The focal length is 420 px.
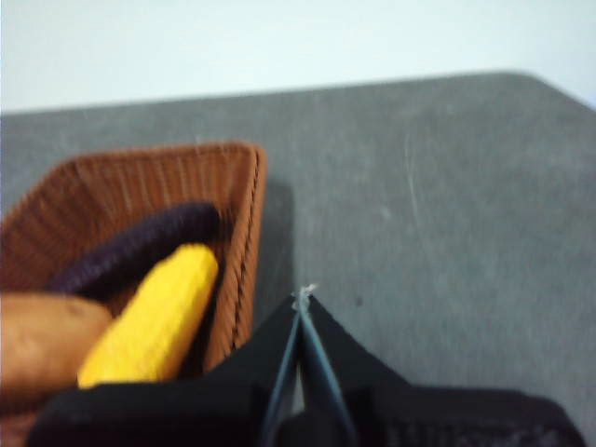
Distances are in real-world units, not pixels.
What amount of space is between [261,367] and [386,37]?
2.285 ft

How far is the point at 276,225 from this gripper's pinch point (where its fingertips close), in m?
0.264

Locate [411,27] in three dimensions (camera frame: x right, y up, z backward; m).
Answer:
(0.169, 0.312, -0.676)

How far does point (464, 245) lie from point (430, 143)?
19.5cm

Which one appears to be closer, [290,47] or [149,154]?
[149,154]

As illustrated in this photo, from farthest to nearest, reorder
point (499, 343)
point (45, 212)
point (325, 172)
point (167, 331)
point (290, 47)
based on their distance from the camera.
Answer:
point (290, 47)
point (325, 172)
point (45, 212)
point (499, 343)
point (167, 331)

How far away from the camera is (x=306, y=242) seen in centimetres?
37.2

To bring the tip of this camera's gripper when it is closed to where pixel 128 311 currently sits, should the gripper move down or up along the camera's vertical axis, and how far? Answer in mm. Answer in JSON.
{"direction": "down", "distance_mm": 26}

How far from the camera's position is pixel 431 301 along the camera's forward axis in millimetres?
306

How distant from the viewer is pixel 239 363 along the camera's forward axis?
85mm

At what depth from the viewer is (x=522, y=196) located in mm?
403

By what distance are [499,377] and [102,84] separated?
713 mm

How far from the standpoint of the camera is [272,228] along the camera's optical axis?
1.288 ft

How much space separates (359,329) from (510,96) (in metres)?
0.498

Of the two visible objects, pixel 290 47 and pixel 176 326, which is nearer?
pixel 176 326

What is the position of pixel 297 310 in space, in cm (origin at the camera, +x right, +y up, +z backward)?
(-0.2, -2.4, -11.3)

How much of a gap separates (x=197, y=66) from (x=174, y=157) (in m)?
0.358

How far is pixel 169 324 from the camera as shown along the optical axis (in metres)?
0.235

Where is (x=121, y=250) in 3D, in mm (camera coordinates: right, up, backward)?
(-132, -21, -303)

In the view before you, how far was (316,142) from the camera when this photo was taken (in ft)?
1.766

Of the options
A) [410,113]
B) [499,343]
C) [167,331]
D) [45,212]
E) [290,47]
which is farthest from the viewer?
[290,47]

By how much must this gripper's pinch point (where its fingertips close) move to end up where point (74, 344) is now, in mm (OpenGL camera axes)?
(-121, -38, -88)

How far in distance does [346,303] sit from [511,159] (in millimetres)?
279

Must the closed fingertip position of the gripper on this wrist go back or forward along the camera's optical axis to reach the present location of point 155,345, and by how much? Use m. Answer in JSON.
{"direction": "forward", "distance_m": 0.088}

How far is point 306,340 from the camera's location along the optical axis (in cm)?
10.8

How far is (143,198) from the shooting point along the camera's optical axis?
410 millimetres

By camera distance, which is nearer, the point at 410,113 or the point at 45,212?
the point at 45,212
